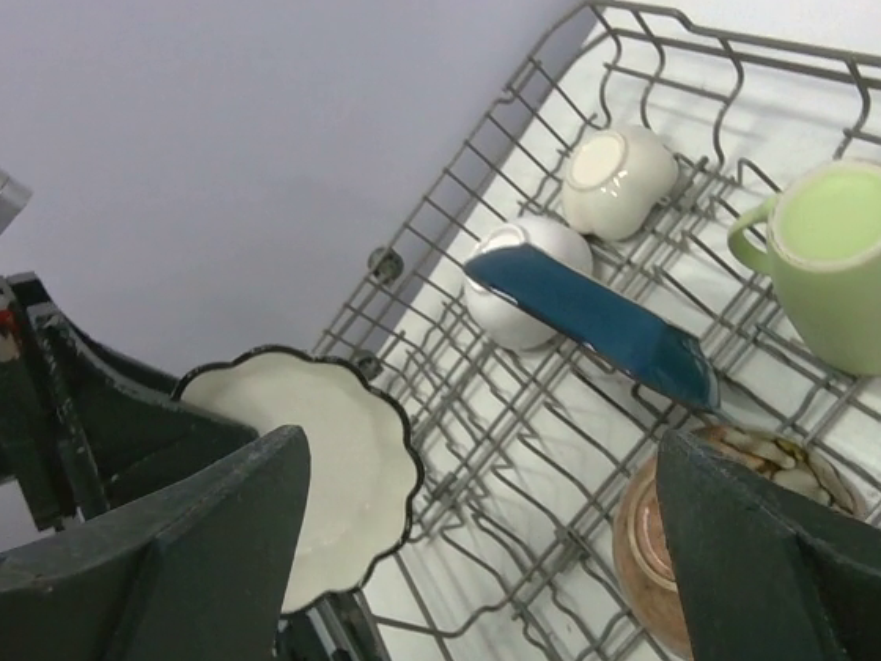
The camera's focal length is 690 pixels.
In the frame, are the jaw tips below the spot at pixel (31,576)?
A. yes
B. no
B.
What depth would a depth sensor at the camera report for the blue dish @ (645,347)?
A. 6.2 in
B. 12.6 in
B.
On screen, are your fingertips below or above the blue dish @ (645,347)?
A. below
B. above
A.
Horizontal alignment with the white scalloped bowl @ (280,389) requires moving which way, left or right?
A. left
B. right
A.
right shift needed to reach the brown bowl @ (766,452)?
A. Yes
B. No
A.
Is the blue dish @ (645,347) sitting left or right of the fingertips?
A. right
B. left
A.
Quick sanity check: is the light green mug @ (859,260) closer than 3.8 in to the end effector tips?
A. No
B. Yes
A.
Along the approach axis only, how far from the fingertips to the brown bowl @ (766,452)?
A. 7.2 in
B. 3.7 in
B.
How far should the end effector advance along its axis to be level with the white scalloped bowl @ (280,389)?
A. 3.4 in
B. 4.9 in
B.
